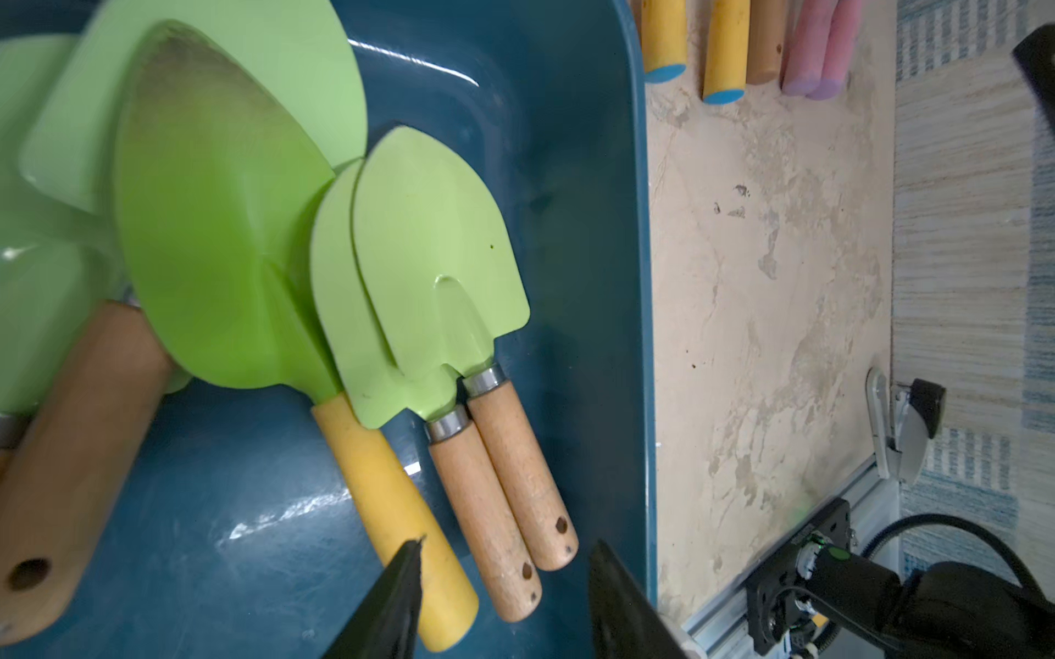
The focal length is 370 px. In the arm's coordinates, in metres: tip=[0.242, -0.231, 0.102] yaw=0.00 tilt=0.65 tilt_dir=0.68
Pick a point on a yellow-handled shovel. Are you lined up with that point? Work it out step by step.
Yellow-handled shovel: at (394, 501)
Where the gripper would land if lowered straight down: (424, 431)
Gap right in the picture ≈ -0.017 m
Gap up in the picture ≈ -0.017 m
Picture right, in the arm's axes = (cos(yaw), sin(yaw)) = (cos(0.00), sin(0.00)) = (1.000, 0.000)
Picture up, in the arm's axes = (-sin(yaw), cos(yaw)) = (0.000, 1.000)
Move = gap right * picture right + gap up * picture up = -0.017 * (1.000, 0.000) + (-0.017) * (0.000, 1.000) = (-0.017, -0.017) m
New position = tip + move = (0.242, -0.231) + (-0.017, -0.017) = (0.225, -0.248) m
Length of the move = sqrt((-0.017)^2 + (-0.017)^2) = 0.024 m
Lined up (within 0.02 m)? 0.024 >= 0.02, so no
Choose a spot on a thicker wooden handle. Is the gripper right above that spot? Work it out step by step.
Thicker wooden handle: at (74, 457)
Where the gripper would land if lowered straight down: (424, 431)
Gap right in the picture ≈ -0.099 m
Gap up in the picture ≈ 0.016 m (measured parallel to the ground, though from here the point appears below the landing spot)
Picture right, in the arm's axes = (cos(yaw), sin(yaw)) = (cos(0.00), sin(0.00)) = (1.000, 0.000)
Picture up, in the arm's axes = (-sin(yaw), cos(yaw)) = (0.000, 1.000)
Move = gap right * picture right + gap up * picture up = -0.099 * (1.000, 0.000) + 0.016 * (0.000, 1.000) = (-0.099, 0.016) m
New position = tip + move = (0.242, -0.231) + (-0.099, 0.016) = (0.143, -0.215) m
Length of the move = sqrt((-0.099)^2 + 0.016^2) = 0.100 m
Lined up (within 0.02 m)? 0.100 >= 0.02, so no
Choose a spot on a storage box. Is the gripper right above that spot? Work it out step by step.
Storage box: at (640, 273)
Where the gripper would land if lowered straight down: (424, 431)
Gap right in the picture ≈ 0.069 m
Gap up in the picture ≈ 0.064 m
Picture right, in the arm's axes = (cos(yaw), sin(yaw)) = (cos(0.00), sin(0.00)) = (1.000, 0.000)
Picture up, in the arm's axes = (-sin(yaw), cos(yaw)) = (0.000, 1.000)
Move = gap right * picture right + gap up * picture up = 0.069 * (1.000, 0.000) + 0.064 * (0.000, 1.000) = (0.069, 0.064) m
New position = tip + move = (0.242, -0.231) + (0.069, 0.064) = (0.311, -0.167) m
Length of the move = sqrt(0.069^2 + 0.064^2) = 0.094 m
Lined up (within 0.02 m)? 0.094 >= 0.02, so no
